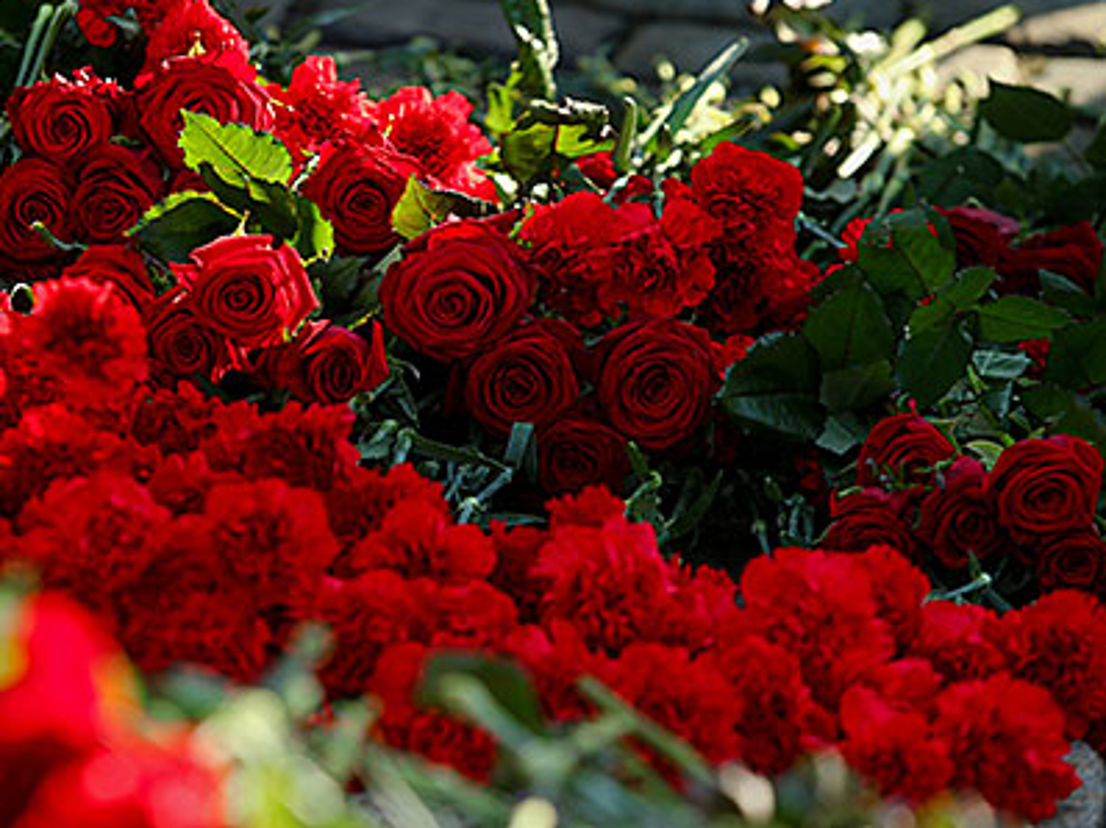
Question: Need depth of the red rose near (x=457, y=290) from the camera. Tell me briefly.
Answer: Looks like 110.7 centimetres.

Question: Which one is farther, camera-wise: the red carnation near (x=1007, y=746) or the green foliage near (x=184, y=226)? Tell me briefly.
Answer: Looks like the green foliage.

Question: Estimate depth: the green leaf near (x=490, y=679). Answer in a sentence.
Answer: Its depth is about 77.0 centimetres.

Question: I'm trying to figure out if the point at (x=932, y=454) or the point at (x=187, y=495) is closer to the camera. Which? Answer in a sentence.
Answer: The point at (x=187, y=495) is the nearer one.

